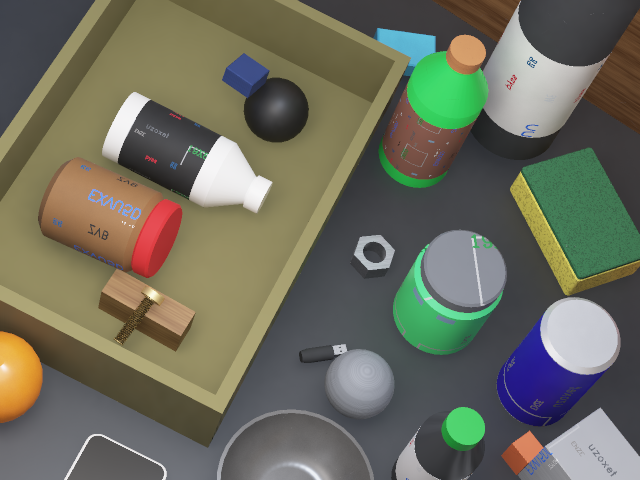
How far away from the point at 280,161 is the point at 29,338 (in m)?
0.29

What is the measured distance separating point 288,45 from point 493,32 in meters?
0.40

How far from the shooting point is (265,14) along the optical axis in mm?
1401

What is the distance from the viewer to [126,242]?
1.24 meters

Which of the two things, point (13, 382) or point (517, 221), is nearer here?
point (13, 382)

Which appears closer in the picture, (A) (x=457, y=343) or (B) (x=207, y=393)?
(B) (x=207, y=393)

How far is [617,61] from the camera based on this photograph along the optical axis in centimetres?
167.3

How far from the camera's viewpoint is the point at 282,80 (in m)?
1.37

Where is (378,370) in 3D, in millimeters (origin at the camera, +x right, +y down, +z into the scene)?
(47, 104, 1257)

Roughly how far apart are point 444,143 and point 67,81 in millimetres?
324

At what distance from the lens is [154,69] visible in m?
1.41

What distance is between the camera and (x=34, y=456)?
122.3 centimetres

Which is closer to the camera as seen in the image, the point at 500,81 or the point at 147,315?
the point at 147,315

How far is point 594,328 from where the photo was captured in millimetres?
1238

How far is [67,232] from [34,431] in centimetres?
15.8

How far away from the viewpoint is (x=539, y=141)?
142.2 centimetres

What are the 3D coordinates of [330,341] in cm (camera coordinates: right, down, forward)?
(0.9, 8.5, 132.2)
